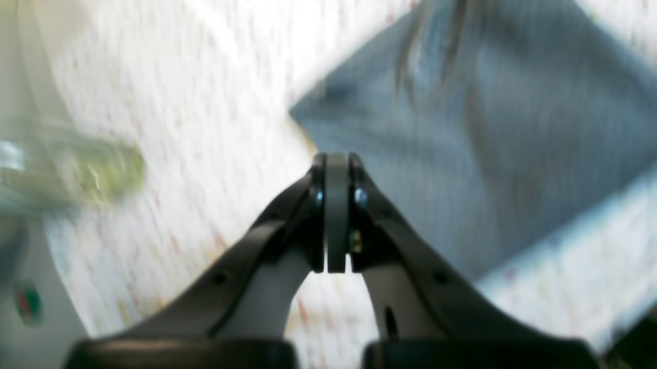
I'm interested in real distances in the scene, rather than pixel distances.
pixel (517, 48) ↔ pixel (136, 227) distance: 438 millimeters
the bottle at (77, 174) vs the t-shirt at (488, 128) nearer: The t-shirt
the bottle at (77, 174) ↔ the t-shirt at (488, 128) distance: 516 millimeters
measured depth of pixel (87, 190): 383 millimeters
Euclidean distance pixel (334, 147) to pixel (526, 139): 157 millimeters
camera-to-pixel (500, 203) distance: 220 millimeters
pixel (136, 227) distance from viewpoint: 341 millimeters
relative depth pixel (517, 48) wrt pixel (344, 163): 114 millimeters
